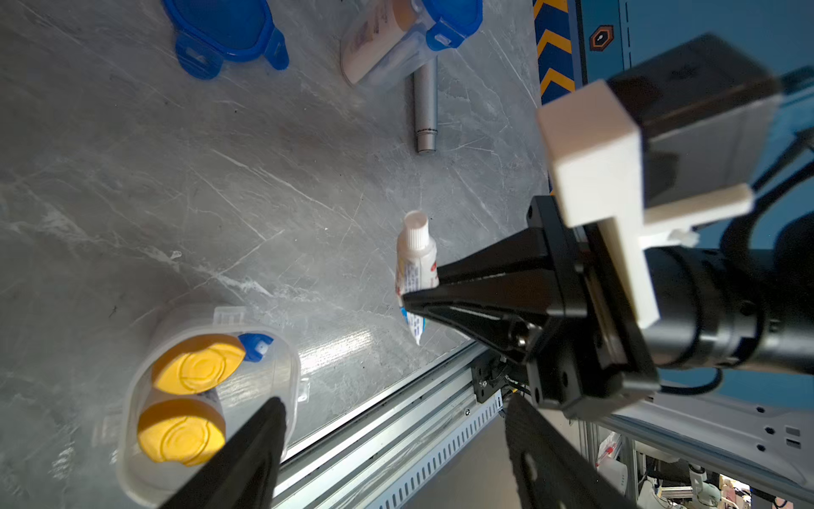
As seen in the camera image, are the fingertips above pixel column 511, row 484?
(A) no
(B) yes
B
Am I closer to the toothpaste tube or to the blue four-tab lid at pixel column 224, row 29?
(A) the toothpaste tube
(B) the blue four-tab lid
A
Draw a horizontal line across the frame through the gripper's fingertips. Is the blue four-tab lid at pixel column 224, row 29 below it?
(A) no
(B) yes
A
